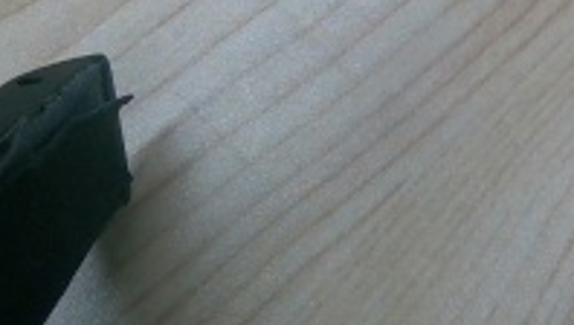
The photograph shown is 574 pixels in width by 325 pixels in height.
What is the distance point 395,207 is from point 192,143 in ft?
0.110

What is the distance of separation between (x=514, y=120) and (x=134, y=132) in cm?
6.1

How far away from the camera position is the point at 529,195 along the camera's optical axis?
9.4cm

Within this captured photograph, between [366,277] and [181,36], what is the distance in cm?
5.1

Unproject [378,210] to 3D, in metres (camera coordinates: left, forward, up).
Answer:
(-0.014, 0.097, -0.007)

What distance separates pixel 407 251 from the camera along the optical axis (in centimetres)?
9.5

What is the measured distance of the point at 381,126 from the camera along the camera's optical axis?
0.100 metres

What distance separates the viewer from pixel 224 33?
0.355 feet

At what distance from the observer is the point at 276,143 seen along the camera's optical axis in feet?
0.335

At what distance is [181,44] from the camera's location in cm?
10.9

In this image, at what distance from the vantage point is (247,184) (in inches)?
3.97

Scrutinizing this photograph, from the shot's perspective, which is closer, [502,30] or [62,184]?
[62,184]

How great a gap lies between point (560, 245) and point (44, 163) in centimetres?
7.1

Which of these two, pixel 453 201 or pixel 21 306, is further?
pixel 453 201

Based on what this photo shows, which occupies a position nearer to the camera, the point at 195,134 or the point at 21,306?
the point at 21,306

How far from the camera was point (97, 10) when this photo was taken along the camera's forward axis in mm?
113

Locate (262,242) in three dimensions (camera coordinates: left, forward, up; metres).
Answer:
(0.003, 0.098, -0.012)

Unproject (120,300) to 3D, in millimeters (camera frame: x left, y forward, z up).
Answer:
(23, 99, -20)

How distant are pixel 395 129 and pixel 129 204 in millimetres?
43

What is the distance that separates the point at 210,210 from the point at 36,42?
0.141 feet

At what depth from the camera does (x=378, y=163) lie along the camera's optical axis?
0.324 ft
